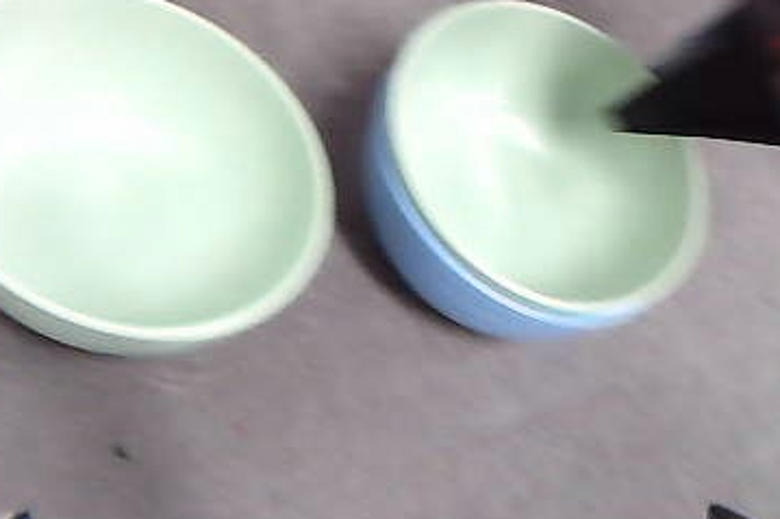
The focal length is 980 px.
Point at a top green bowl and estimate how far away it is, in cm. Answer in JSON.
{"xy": [581, 213], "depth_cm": 45.4}
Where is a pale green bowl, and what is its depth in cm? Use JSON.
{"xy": [118, 170], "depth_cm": 38.0}
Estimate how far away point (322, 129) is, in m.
0.447
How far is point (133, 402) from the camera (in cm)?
34.9
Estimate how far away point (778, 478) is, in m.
0.472
